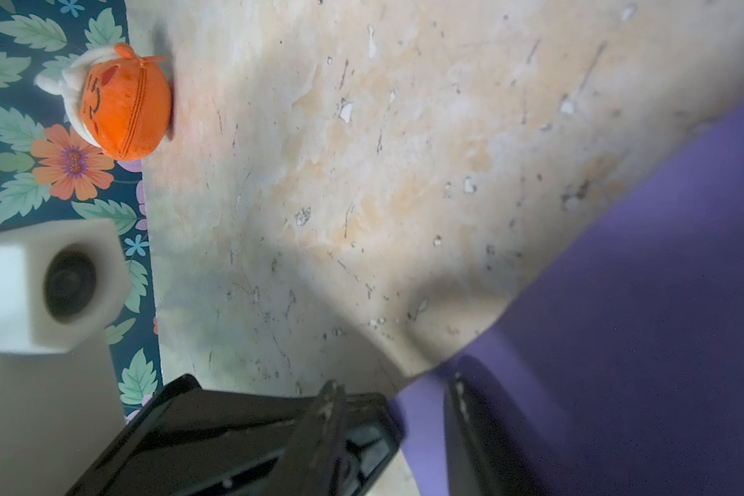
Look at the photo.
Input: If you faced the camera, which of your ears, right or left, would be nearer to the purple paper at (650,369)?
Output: left
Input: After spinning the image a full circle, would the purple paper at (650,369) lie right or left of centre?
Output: right
